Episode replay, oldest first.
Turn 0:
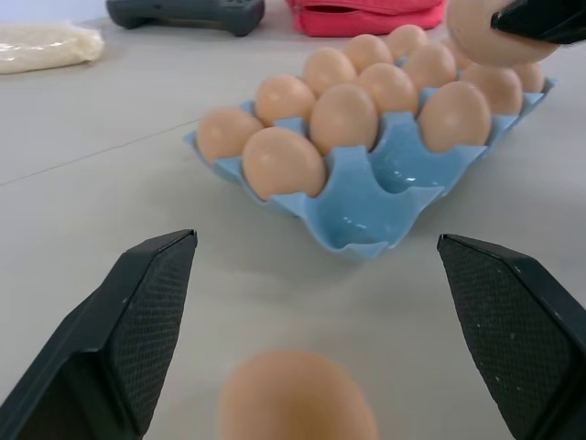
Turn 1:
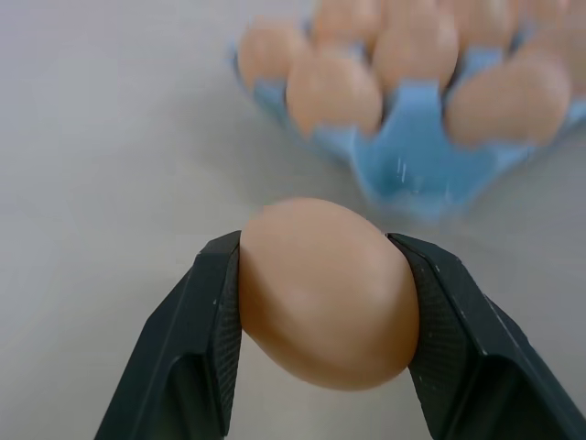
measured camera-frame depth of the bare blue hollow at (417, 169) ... 15.6cm
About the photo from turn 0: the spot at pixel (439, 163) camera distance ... 19.4cm
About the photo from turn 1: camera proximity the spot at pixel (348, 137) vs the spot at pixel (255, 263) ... the spot at pixel (255, 263)
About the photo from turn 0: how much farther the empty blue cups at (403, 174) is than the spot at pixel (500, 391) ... 13.0cm
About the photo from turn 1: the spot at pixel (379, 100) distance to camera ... 15.3cm
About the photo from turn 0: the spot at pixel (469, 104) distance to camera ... 19.4cm
